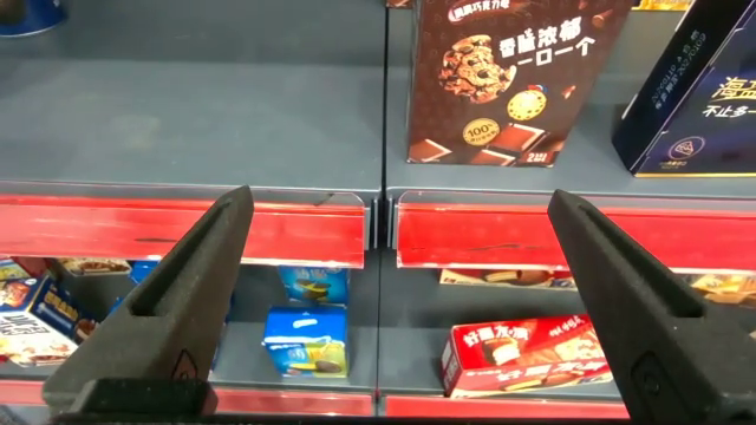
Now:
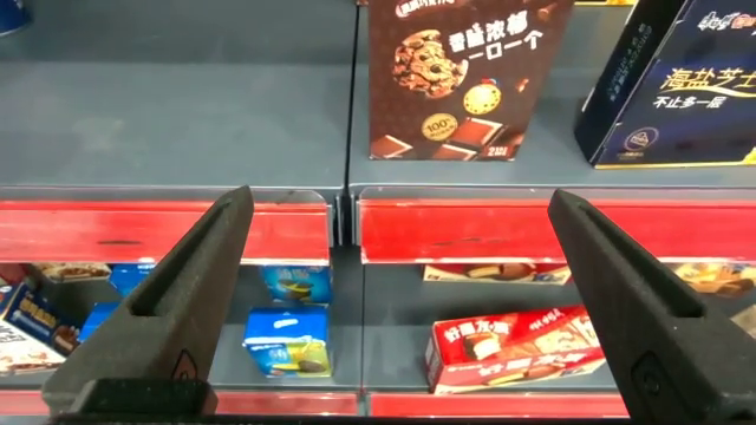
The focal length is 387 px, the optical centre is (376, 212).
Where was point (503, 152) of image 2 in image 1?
[543, 159]
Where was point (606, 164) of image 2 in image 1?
[647, 173]
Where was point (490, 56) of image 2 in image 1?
[540, 61]
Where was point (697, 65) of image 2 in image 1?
[752, 74]
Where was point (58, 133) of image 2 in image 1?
[96, 131]
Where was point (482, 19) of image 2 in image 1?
[535, 25]
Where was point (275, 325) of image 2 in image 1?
[295, 324]
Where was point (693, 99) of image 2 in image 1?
[745, 109]
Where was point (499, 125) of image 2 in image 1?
[541, 131]
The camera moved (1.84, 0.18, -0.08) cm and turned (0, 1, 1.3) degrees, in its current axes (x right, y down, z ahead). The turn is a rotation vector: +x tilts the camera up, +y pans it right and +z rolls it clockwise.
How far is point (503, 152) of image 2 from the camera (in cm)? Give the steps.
Match in image 1: (543, 159)
Lens distortion: small
With the camera's turn undone = (543, 159) rotated by (0, -1, -1.3) degrees = (534, 156)
Shift in x = 534 - 503 = 31 px
Pixels from centre = 534 - 376 = 158 px
Depth = (focal length · move right - pixels from centre · move ahead) / shift = (387 · 1.84 - 158 · (-0.08)) / 31 = (712.08 - (-12.64)) / 31 = 724.72 / 31 = 23.4 cm
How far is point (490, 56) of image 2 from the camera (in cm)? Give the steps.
Match in image 1: (540, 61)
Lens distortion: small
With the camera's turn undone = (540, 61) rotated by (0, -1, -1.3) degrees = (529, 58)
Shift in x = 529 - 490 = 39 px
Pixels from centre = 529 - 376 = 153 px
Depth = (focal length · move right - pixels from centre · move ahead) / shift = (387 · 1.84 - 153 · (-0.08)) / 39 = (712.08 - (-12.24)) / 39 = 724.32 / 39 = 18.6 cm
